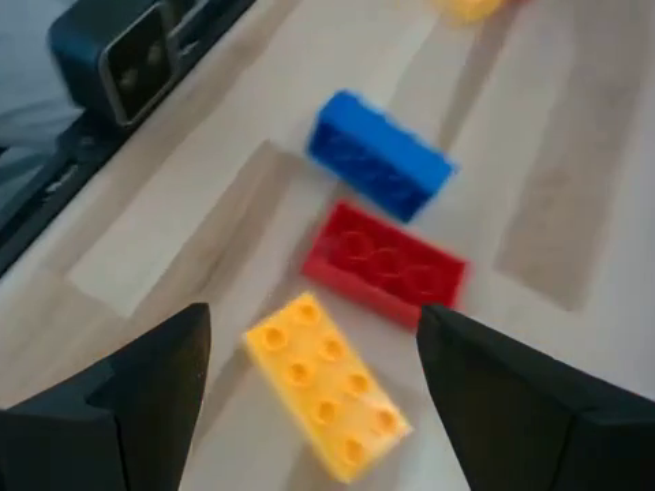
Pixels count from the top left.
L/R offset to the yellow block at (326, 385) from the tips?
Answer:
8 mm to the right
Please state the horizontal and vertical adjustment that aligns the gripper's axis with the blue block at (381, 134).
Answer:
35 mm to the right, 33 mm up
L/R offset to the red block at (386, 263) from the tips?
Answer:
35 mm to the right
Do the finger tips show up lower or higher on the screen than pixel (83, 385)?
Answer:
higher
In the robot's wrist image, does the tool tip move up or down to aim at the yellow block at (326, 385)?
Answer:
down
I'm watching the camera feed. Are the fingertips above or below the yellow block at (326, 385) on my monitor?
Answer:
above
